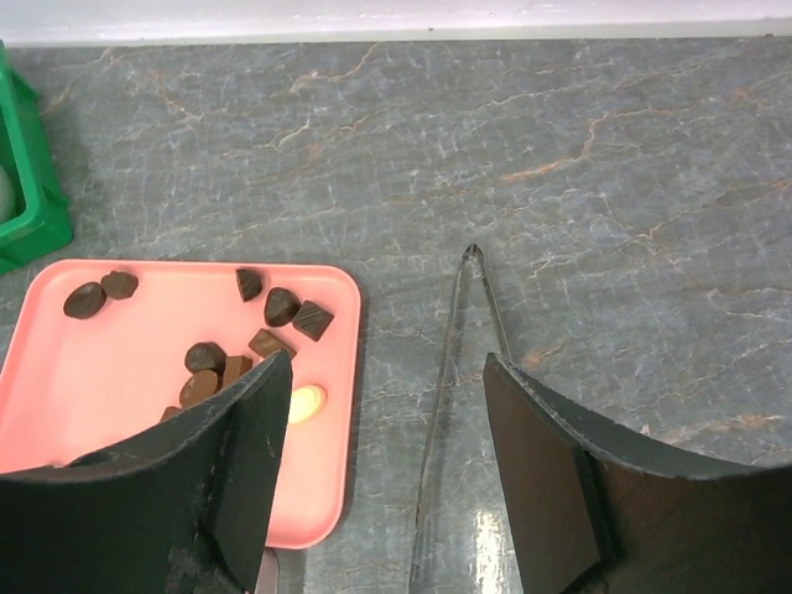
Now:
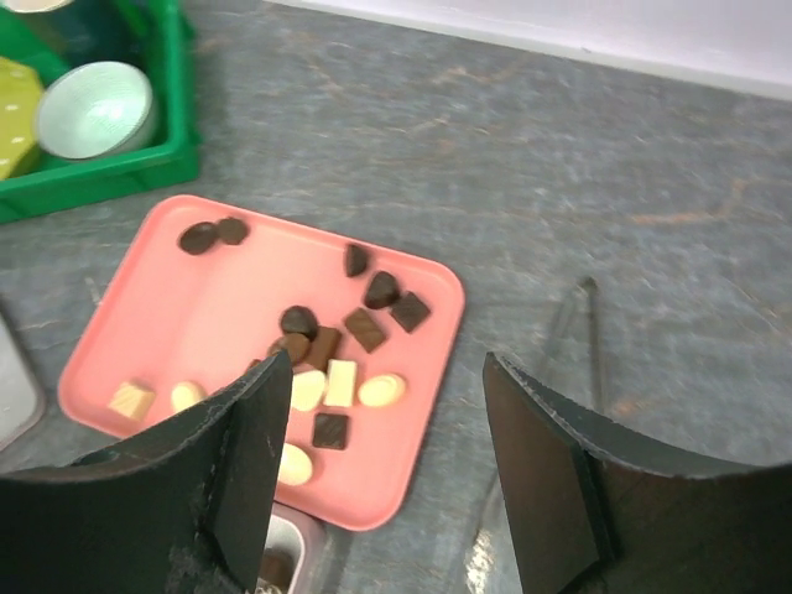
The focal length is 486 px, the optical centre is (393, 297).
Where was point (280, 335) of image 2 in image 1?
[189, 376]
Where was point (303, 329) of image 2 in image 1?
[211, 364]
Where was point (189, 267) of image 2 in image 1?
[82, 332]
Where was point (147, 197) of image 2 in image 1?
[24, 272]
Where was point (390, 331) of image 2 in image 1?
[297, 343]
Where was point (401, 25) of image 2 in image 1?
[248, 42]
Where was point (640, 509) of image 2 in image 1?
on the gripper
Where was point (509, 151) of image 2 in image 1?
[376, 142]
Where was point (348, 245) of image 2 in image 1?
[239, 271]
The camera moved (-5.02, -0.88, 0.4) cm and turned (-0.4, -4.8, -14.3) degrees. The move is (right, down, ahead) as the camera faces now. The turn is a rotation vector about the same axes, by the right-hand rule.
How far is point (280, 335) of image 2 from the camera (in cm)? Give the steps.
Match in image 1: (189, 376)
Lens distortion: small
Without the rotation = (189, 376) rotated by (0.4, 4.8, 14.3) degrees = (223, 324)
Shift in x = 223 - 280 = -57 px
Pixels from centre = 223 - 393 = -170 px
Depth = (focal length * move right - pixels from centre * move ahead) / shift = (486 * (-5.02) - (-170) * 0.4) / (-57) = (-2439.72 - (-68)) / (-57) = -2371.72 / (-57) = 41.6 cm
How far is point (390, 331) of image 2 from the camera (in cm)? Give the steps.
Match in image 1: (297, 343)
Lens distortion: small
Without the rotation = (297, 343) rotated by (0.4, 4.8, 14.3) degrees = (331, 319)
Shift in x = 331 - 390 = -59 px
Pixels from centre = 331 - 393 = -62 px
Depth = (focal length * move right - pixels from centre * move ahead) / shift = (486 * (-5.02) - (-62) * 0.4) / (-59) = (-2439.72 - (-24.8)) / (-59) = -2414.92 / (-59) = 40.9 cm
